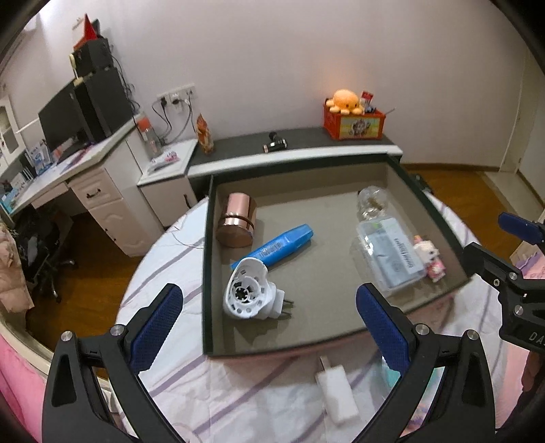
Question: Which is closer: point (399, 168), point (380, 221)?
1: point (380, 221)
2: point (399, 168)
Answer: 1

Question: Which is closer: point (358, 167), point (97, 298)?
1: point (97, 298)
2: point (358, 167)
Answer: 2

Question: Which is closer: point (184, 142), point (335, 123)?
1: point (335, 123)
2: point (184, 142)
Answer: 1

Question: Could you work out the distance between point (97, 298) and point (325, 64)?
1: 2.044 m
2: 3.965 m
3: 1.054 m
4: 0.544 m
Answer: 1

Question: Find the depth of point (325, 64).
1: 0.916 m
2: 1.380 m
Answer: 1

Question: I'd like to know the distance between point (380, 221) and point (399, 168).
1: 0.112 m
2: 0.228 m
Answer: 1

